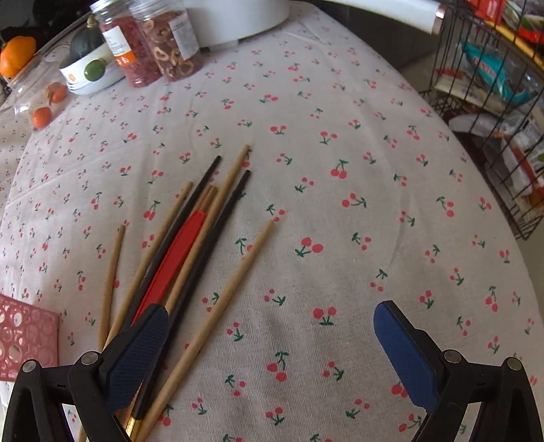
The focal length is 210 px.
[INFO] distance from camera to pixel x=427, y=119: 0.197 m
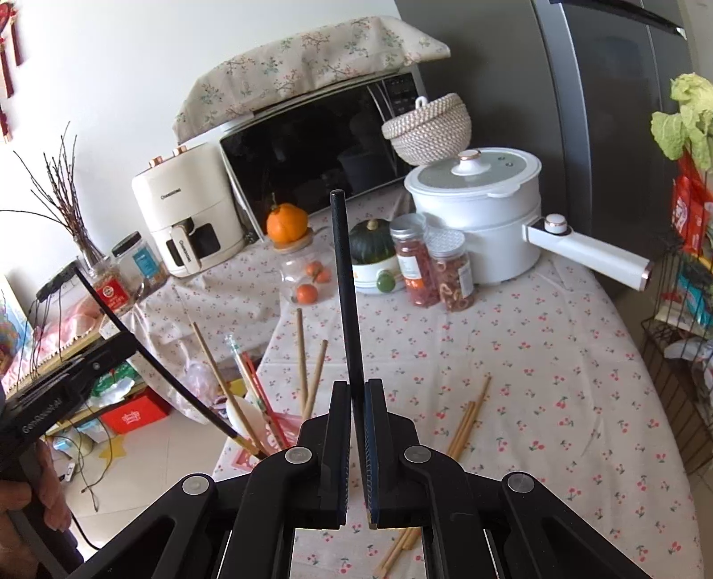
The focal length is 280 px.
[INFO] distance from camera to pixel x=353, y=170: 0.718 m
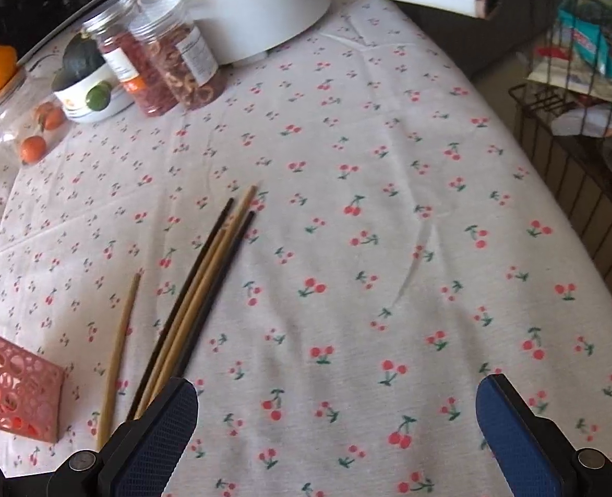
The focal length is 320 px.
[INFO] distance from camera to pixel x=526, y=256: 0.210 m
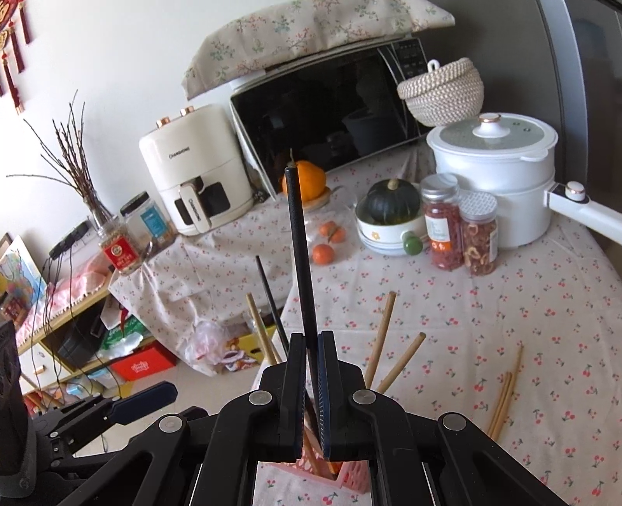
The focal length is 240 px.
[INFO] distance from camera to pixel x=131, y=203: 0.649 m
